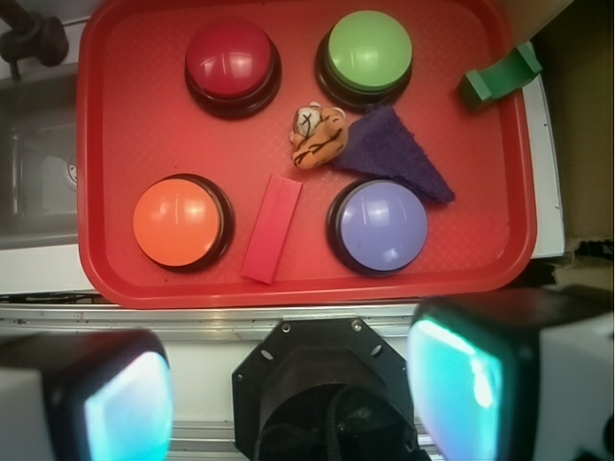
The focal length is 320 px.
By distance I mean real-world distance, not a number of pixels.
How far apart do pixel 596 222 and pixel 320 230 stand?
0.833 feet

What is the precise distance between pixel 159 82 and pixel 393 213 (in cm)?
25.0

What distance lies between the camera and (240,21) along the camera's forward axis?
264mm

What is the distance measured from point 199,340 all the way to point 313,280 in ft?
0.381

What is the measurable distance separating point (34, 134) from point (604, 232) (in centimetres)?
55.6

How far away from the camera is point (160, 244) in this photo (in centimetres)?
25.6

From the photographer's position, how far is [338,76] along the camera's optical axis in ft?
0.874

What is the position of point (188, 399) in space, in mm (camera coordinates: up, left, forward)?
(-149, 94, 281)

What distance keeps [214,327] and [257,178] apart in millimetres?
140

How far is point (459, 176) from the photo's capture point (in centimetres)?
28.8

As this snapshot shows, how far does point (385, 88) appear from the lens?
0.264 m

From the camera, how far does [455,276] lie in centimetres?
27.9

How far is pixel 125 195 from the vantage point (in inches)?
11.50

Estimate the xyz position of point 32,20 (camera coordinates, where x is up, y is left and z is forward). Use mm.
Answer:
(204, 247, 263)

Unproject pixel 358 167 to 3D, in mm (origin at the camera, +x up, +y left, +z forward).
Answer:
(58, -58, 273)

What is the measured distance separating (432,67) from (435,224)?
0.150 m

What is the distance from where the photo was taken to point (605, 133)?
0.243 metres

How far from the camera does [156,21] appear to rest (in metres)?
0.299
